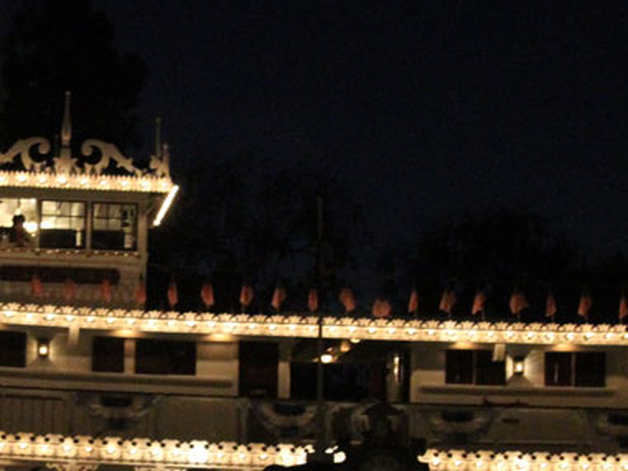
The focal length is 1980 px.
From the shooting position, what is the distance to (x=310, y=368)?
51.5m

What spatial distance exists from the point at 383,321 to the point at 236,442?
540 cm

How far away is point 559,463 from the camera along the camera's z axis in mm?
39959

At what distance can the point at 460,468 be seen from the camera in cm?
3951

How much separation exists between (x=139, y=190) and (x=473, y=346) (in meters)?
8.16

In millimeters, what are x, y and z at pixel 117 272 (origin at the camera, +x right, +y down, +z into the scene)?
(-4318, 814, 43532)

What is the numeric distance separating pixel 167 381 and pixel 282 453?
4678mm

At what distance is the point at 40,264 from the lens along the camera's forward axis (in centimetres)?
4312

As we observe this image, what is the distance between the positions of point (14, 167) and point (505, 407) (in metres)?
12.4

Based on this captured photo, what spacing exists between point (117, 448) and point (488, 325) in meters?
9.31

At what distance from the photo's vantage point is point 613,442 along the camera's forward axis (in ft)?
134

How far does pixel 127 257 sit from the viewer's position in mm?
43501

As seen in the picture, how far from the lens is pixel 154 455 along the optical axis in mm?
38642

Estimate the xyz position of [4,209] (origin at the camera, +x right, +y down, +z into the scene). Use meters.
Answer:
(-6.94, -0.58, 44.07)

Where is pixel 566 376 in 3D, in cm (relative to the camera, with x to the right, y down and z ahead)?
(557, 314, 4463)

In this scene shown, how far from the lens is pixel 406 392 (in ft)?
145

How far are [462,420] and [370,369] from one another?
927 centimetres

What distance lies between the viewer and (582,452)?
134 ft
